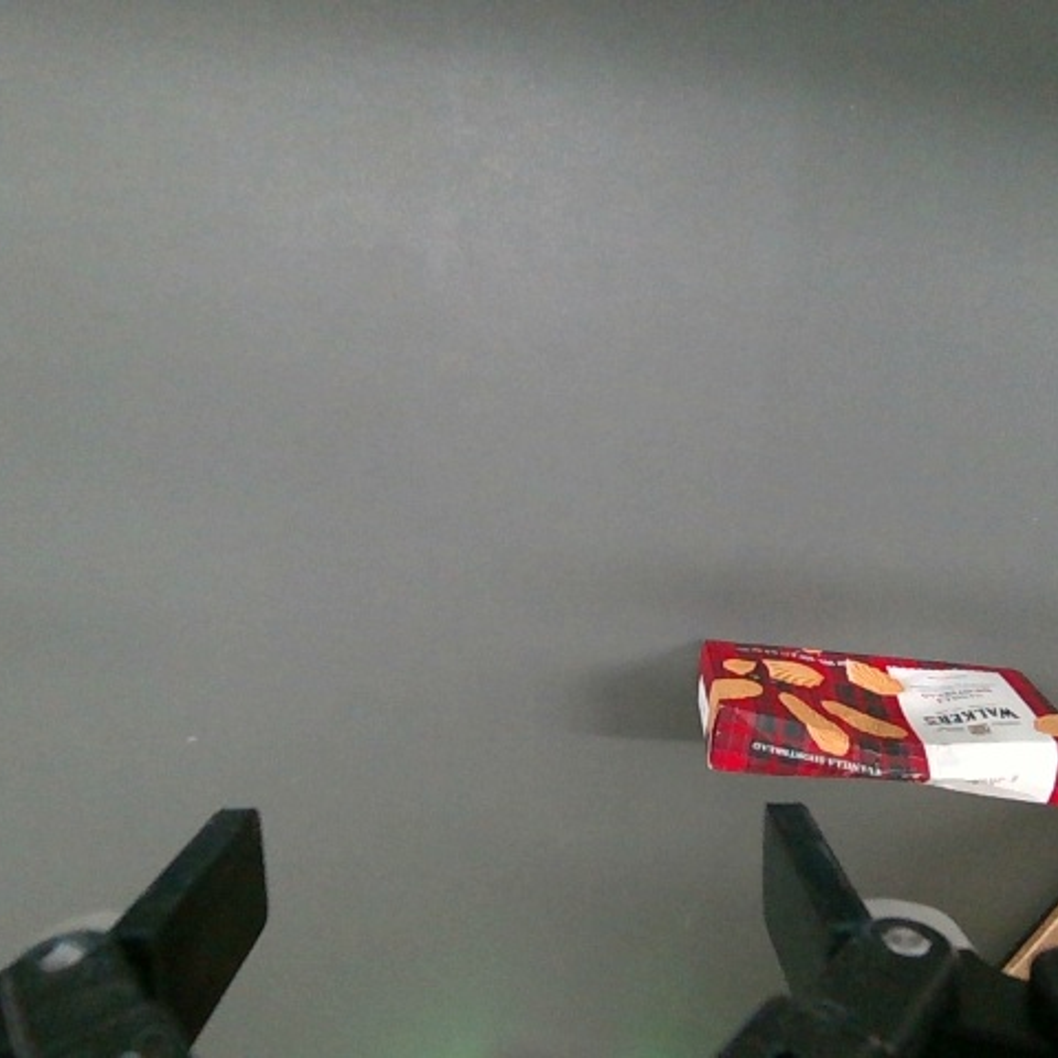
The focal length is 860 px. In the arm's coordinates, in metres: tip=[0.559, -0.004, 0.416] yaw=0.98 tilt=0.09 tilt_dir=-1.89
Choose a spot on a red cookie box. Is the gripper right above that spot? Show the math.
Red cookie box: at (787, 710)
Where the gripper would land: (602, 502)
Error right in the picture ≈ 0.110 m
Error up in the picture ≈ -0.109 m
Picture right, in the arm's axes = (cos(yaw), sin(yaw)) = (cos(0.98), sin(0.98)) = (0.557, 0.830)
Picture up, in the arm's axes = (-sin(yaw), cos(yaw)) = (-0.830, 0.557)
Move = error right × picture right + error up × picture up = 0.110 × (0.557, 0.830) + (-0.109) × (-0.830, 0.557) = (0.152, 0.031) m
Target = tip + move = (0.559, -0.004) + (0.152, 0.031) = (0.711, 0.027) m
Length of the move = √(0.152² + 0.031²) = 0.155 m
Lined up (within 0.02 m)? 0.155 ≥ 0.02, so no
